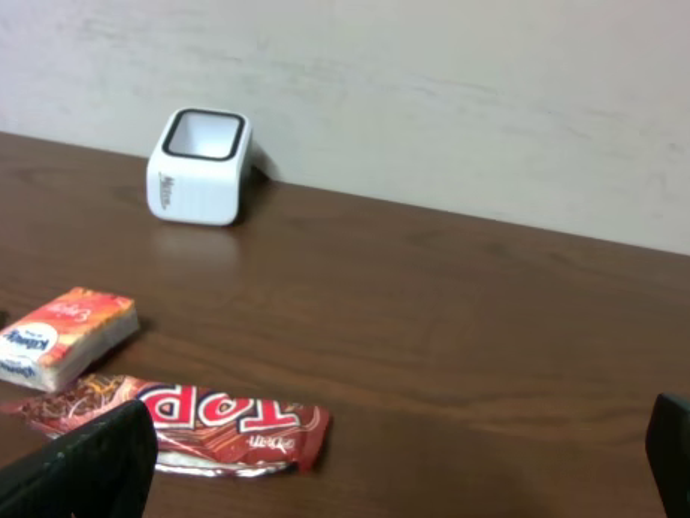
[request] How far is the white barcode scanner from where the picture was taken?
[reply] I'd say 458 mm.
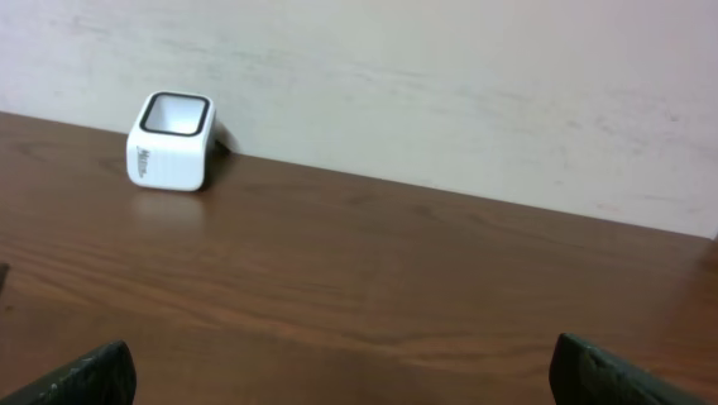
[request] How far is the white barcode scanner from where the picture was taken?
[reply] I'd say 458 mm.
